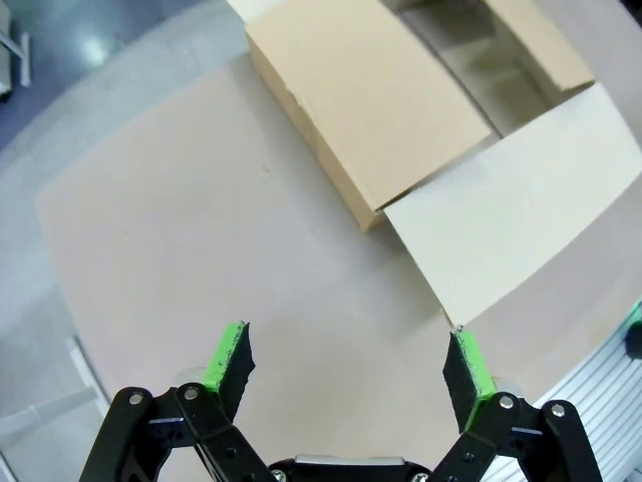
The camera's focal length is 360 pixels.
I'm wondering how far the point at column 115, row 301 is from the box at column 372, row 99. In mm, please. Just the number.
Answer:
374
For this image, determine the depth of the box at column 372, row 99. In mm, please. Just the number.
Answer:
317
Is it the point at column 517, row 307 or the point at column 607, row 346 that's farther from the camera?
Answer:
point at column 607, row 346
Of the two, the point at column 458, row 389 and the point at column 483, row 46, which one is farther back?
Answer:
point at column 483, row 46
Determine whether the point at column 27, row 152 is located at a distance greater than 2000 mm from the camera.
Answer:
no
